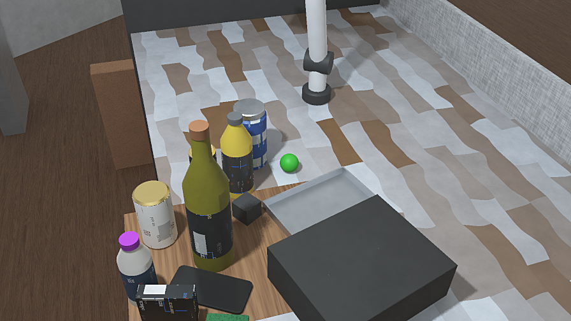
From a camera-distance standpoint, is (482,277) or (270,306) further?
(482,277)

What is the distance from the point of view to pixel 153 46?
1570mm

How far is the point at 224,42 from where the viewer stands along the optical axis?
1602mm

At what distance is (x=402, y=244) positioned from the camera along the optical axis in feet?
2.768

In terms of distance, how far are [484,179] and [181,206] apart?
2.191 feet

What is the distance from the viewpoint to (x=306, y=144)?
1.191m

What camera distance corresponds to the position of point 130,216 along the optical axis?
99.8cm

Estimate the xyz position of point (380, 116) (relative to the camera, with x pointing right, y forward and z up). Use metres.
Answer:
(0.249, 1.288, 0.114)

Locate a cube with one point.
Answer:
(246, 208)

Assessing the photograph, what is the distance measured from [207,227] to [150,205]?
0.117m

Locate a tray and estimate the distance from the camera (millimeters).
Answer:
(315, 200), 1038 millimeters

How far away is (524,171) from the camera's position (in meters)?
1.130

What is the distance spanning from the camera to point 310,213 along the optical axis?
1.009m

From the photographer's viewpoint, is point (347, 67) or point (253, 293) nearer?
point (253, 293)

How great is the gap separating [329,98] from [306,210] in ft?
1.370

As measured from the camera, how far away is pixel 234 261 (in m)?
0.916

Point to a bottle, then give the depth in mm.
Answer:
(208,204), 785 mm

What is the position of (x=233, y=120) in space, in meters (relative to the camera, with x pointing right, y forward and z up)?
(-0.098, 0.935, 0.075)

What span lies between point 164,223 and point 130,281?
135 millimetres

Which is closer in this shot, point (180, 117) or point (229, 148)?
point (229, 148)
